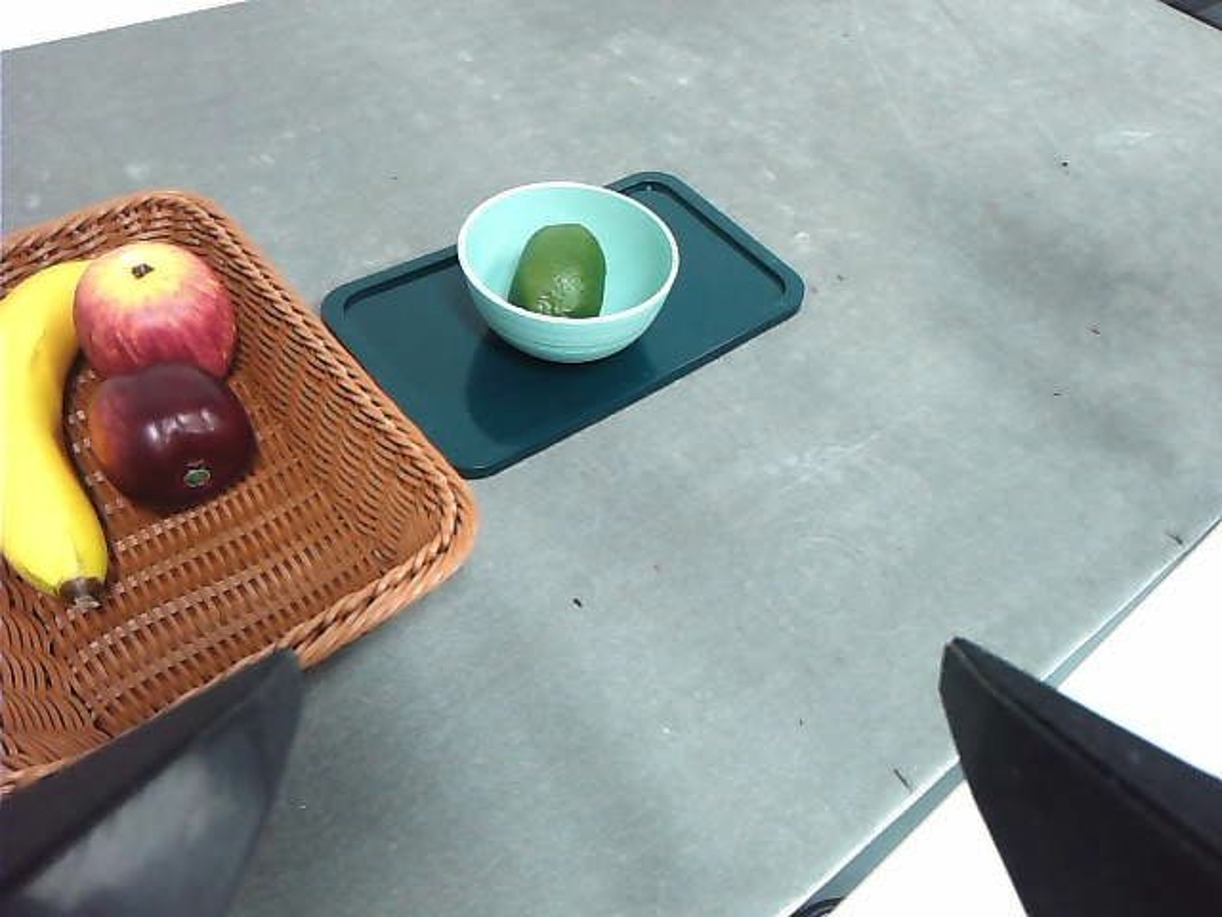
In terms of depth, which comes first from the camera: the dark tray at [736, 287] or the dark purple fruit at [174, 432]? the dark purple fruit
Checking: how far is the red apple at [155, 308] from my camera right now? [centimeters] 39.5 cm
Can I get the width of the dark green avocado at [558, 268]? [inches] 1.9 in
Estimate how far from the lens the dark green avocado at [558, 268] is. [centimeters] 47.4 cm
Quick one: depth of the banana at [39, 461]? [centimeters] 36.9 cm
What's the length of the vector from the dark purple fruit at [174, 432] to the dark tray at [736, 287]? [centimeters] 32.9 cm
